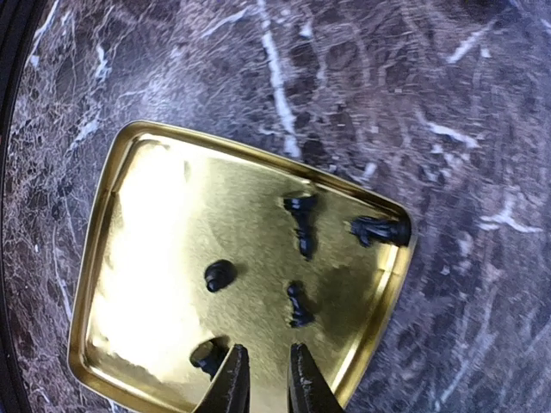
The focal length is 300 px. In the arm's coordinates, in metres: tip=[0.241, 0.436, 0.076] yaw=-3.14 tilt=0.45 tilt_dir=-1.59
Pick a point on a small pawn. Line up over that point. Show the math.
Small pawn: at (303, 317)
Where the gripper would land: (268, 301)
Gap right in the image ≈ 0.019 m
Gap up in the image ≈ -0.007 m
Image right, in the arm's axes = (cos(yaw), sin(yaw)) = (cos(-3.14), sin(-3.14)) = (-1.000, -0.002)
Image up, in the arm's axes = (-sin(yaw), cos(yaw)) = (0.002, -1.000)
Move = gap right × image right + gap up × image up = 0.019 × (-1.000, -0.002) + (-0.007) × (0.002, -1.000) = (-0.019, 0.007) m
Goal = tip + move = (0.241, 0.436) + (-0.019, 0.007) = (0.222, 0.443) m
Distance to move = √((-0.019)² + 0.007²) = 0.02025 m
Lined up before moving (within 0.02 m)? 0.02025 ≥ 0.02, so no
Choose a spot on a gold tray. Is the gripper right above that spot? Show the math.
Gold tray: at (188, 200)
Where the gripper would land: (268, 301)
Gap right in the image ≈ -0.043 m
Gap up in the image ≈ 0.057 m
Image right, in the arm's axes = (cos(yaw), sin(yaw)) = (cos(-3.14), sin(-3.14)) = (-1.000, -0.002)
Image up, in the arm's axes = (-sin(yaw), cos(yaw)) = (0.002, -1.000)
Move = gap right × image right + gap up × image up = -0.043 × (-1.000, -0.002) + 0.057 × (0.002, -1.000) = (0.043, -0.057) m
Goal = tip + move = (0.241, 0.436) + (0.043, -0.057) = (0.284, 0.379) m
Distance to move = √(0.043² + (-0.057)²) = 0.071 m
Lined up (within 0.02 m)? 0.071 ≥ 0.02, so no
